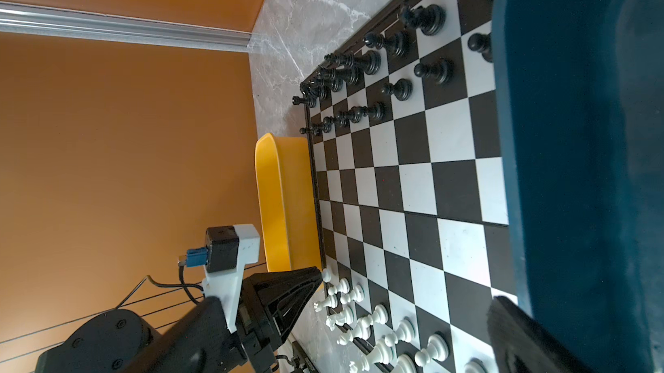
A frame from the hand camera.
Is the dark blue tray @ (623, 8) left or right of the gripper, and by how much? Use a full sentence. The horizontal offset in the image from the tool tip to the dark blue tray @ (623, 8) is 4.5 inches right.
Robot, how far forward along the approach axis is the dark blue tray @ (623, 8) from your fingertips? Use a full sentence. The forward offset of the dark blue tray @ (623, 8) from the gripper's fingertips along the gripper's axis is 2.5 inches.
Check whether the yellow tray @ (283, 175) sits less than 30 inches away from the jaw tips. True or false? true
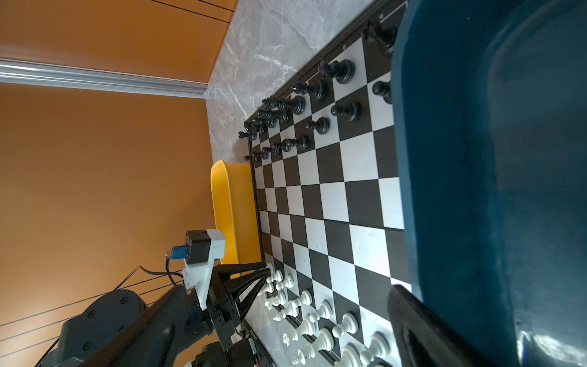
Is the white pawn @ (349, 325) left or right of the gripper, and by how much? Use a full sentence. The horizontal offset in the image from the tool tip to the white pawn @ (349, 325) is 2.4 inches right.
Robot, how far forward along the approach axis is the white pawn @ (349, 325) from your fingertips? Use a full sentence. The forward offset of the white pawn @ (349, 325) from the gripper's fingertips along the gripper's axis is 2.1 inches.
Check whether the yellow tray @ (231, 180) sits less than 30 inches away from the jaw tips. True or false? true
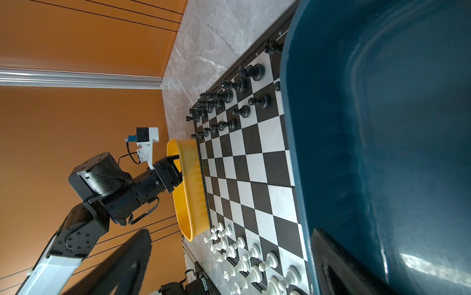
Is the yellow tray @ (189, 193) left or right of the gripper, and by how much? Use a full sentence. The horizontal offset in the image from the tool tip to the yellow tray @ (189, 193) is 3.6 inches left.
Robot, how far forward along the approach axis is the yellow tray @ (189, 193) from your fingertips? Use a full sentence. The forward offset of the yellow tray @ (189, 193) from the gripper's fingertips along the gripper's axis is 9.1 inches.
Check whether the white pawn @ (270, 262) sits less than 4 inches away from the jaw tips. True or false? false
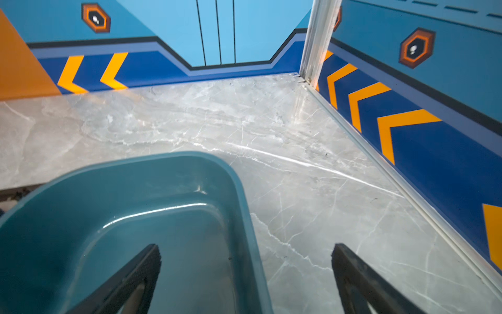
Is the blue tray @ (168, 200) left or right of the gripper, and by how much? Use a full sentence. The horizontal offset in the image from the tool tip to the blue tray @ (168, 200) is 3.1 inches left.
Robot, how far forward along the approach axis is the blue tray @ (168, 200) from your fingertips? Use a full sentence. The forward offset of the blue tray @ (168, 200) from the gripper's fingertips along the gripper's axis is 3.2 inches.
